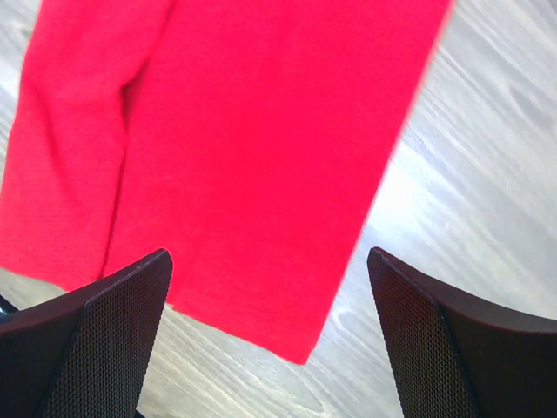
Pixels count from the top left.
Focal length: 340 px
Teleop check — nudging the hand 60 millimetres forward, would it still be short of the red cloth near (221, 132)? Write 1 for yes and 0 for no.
1
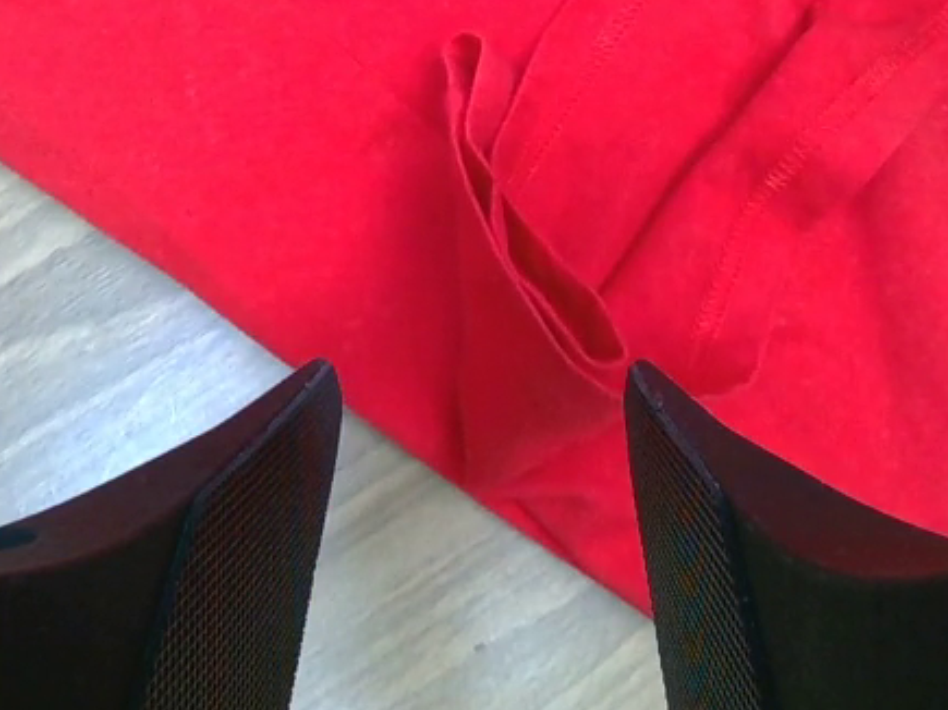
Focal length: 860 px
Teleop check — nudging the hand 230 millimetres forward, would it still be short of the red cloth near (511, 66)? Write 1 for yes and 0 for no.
0
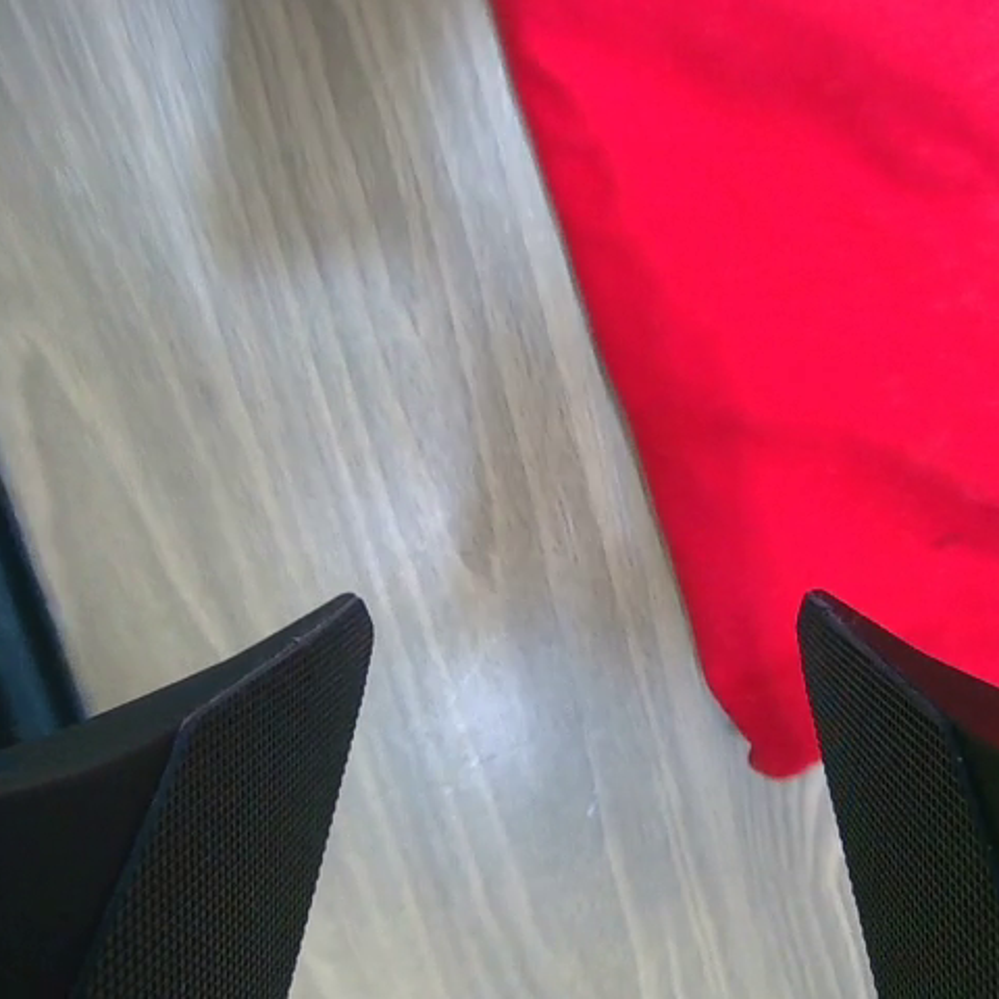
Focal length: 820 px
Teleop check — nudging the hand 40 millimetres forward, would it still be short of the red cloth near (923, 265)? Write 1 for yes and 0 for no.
1
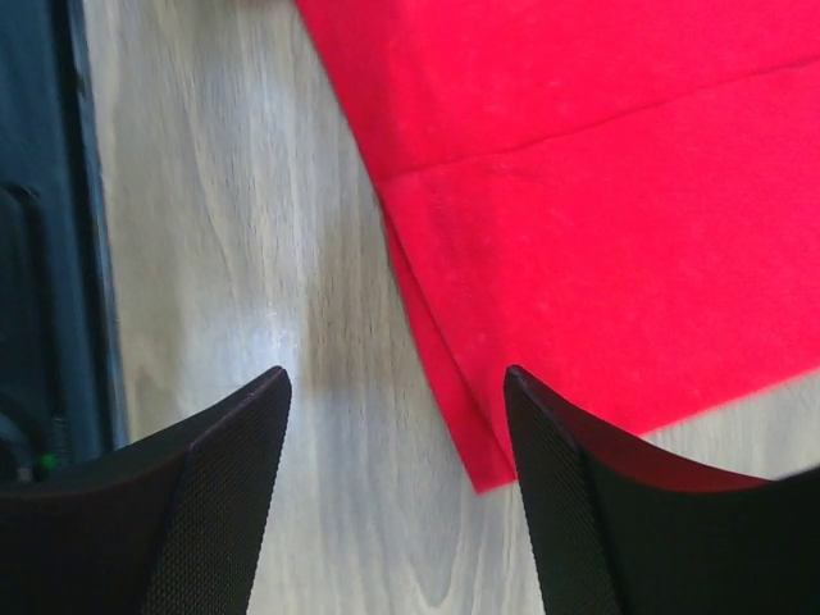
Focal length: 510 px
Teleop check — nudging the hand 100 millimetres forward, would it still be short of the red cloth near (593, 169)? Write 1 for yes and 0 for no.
0
